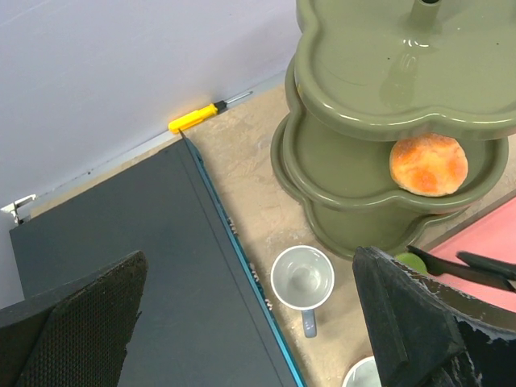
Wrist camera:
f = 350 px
[request] Which side of the top tier is its near side to the gripper, left or right, as the camera sees it?
[reply] left
[request] If arms enter from the left and right edges of the photo and the nearer arm always does the grasp, should the right arm take the bun-like sweet?
[reply] yes
